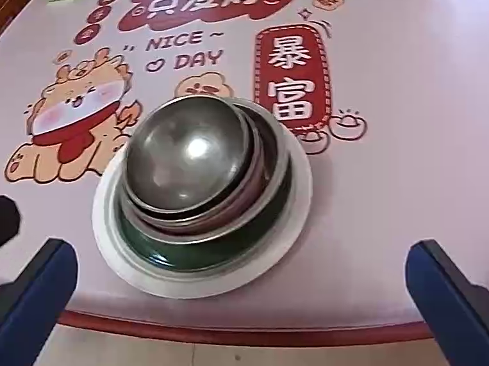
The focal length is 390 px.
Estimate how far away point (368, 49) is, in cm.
49.9
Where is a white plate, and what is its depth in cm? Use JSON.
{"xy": [141, 274], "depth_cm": 33.1}
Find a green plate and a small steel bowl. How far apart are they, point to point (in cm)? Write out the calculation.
Green plate: pixel (209, 254), depth ≈ 29.0 cm
Small steel bowl: pixel (188, 153), depth ≈ 31.4 cm
Offset across the image ≈ 7.9 cm
Depth offset = 31.4 - 29.0 = 2.4 cm
Total distance = √(offset across the image² + depth offset²) = √(7.9² + 2.4²) = 8.3 cm
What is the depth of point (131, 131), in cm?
48.4
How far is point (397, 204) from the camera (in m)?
0.346
